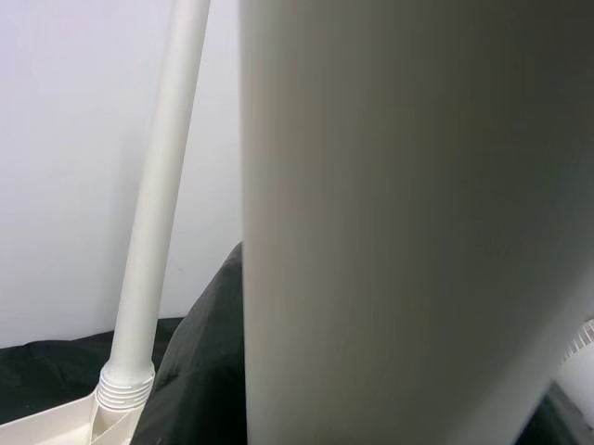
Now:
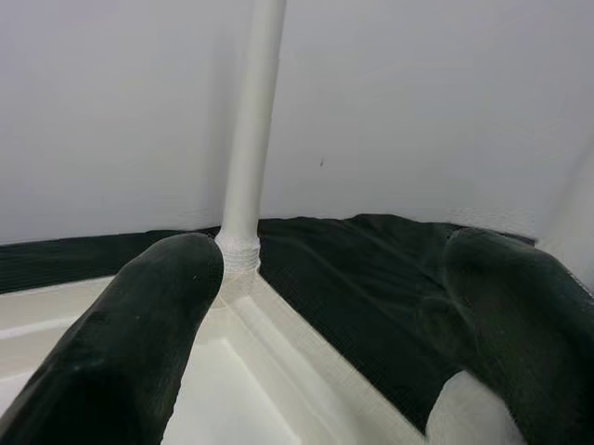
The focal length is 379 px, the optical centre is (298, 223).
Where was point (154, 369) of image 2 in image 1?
on the gripper
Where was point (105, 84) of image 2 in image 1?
out of view
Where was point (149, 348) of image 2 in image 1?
on the gripper
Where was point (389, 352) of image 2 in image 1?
out of view
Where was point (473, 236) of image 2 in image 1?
on the gripper
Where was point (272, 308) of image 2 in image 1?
out of view
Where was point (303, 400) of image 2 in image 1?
out of view
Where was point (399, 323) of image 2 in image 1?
out of view
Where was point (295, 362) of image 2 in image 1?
out of view
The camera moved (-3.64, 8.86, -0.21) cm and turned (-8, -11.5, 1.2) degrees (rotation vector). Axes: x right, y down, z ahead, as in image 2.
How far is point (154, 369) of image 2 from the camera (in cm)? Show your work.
Same point in image 1: it moves with the camera, so can't triangulate
Depth ≈ 6.3 cm
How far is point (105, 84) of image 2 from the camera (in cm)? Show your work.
Same point in image 1: out of view, so can't triangulate
Depth ≈ 39.5 cm
